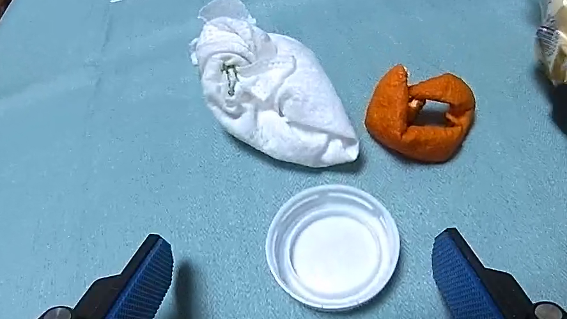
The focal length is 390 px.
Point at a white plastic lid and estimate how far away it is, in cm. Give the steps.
Location: (332, 240)
Edge pixels: (266, 247), (399, 247)
Size in pixels = 399 - 266 = 133 px
Physical size: about 4.1 cm
Depth = focal length * physical size / size in pixels = 390 * 4.1 / 133 = 12.0 cm
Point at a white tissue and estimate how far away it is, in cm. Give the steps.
Location: (268, 90)
Edge pixels: (240, 138), (305, 46)
Size in pixels = sqrt((305 - 240)^2 + (138 - 46)^2) = 113 px
Physical size: about 4.3 cm
Depth = focal length * physical size / size in pixels = 390 * 4.3 / 113 = 14.8 cm
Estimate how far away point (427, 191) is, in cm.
13.5
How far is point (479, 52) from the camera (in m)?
0.174
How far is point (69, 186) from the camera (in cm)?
15.2
